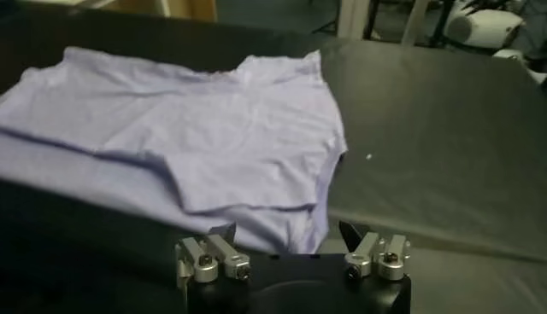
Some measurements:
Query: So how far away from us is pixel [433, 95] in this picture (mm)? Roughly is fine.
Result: 488 millimeters
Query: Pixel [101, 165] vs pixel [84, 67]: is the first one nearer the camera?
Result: yep
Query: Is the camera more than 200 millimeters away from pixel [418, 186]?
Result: yep
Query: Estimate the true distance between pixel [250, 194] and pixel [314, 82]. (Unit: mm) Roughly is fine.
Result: 267 millimeters
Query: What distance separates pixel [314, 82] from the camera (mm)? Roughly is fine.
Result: 501 millimeters
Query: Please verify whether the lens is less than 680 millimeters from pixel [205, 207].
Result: yep
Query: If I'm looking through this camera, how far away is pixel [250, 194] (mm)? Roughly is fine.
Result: 331 millimeters
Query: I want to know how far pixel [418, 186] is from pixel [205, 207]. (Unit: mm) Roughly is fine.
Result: 262 millimeters
